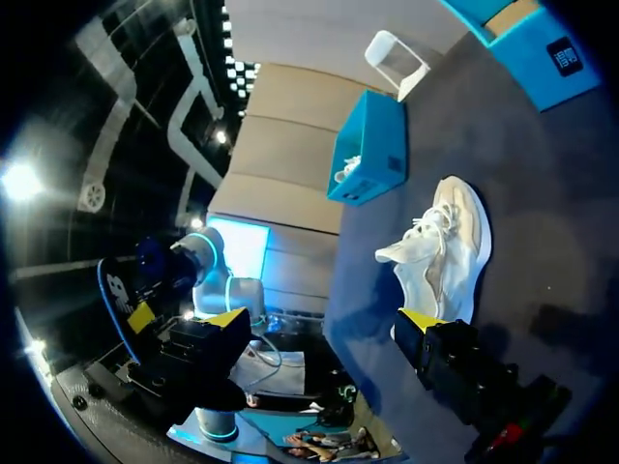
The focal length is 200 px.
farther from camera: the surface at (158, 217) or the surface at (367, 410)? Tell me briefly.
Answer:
Farther: the surface at (158, 217)
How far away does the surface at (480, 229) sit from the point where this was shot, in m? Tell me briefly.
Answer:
Around 0.23 m.
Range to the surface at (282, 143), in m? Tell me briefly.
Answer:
Roughly 2.34 m from the viewpoint.
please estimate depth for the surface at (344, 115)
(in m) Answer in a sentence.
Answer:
It's 2.34 m away.
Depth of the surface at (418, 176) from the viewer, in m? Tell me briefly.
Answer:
Roughly 0.46 m from the viewpoint.
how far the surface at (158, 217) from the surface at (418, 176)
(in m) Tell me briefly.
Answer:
Roughly 5.51 m.
